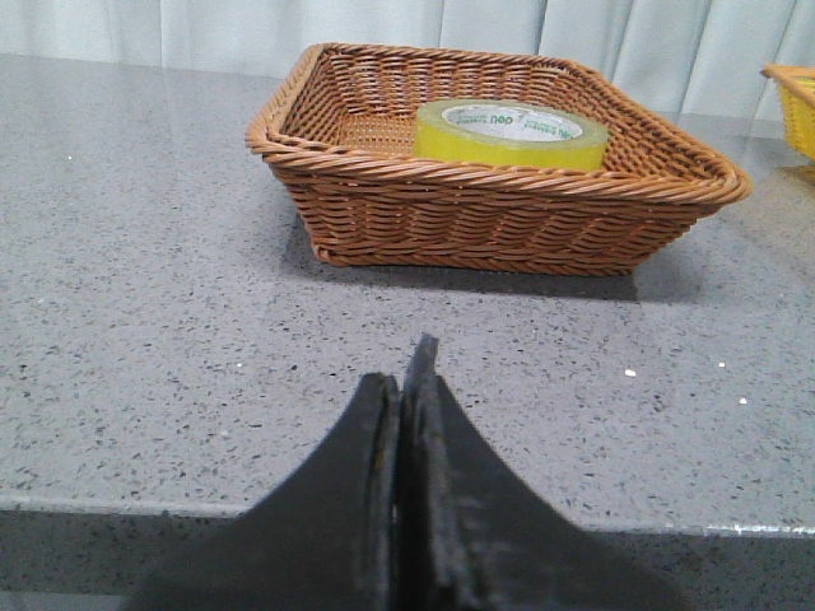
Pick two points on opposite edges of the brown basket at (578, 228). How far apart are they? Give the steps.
Real size ≈ 23.1 cm
Edges: (254, 150), (741, 171)
Size in pixels = sqrt((741 - 254)^2 + (171 - 150)^2) = 487 px
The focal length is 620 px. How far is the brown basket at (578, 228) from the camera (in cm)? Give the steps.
Distance from the camera = focal length * real size / size in pixels = 620 * 23.1 / 487 = 29.4 cm
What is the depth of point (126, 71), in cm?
69.8
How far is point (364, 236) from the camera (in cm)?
30.7
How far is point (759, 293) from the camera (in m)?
0.339
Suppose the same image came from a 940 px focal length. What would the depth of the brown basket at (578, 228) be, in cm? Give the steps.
Distance from the camera = focal length * real size / size in pixels = 940 * 23.1 / 487 = 44.6 cm
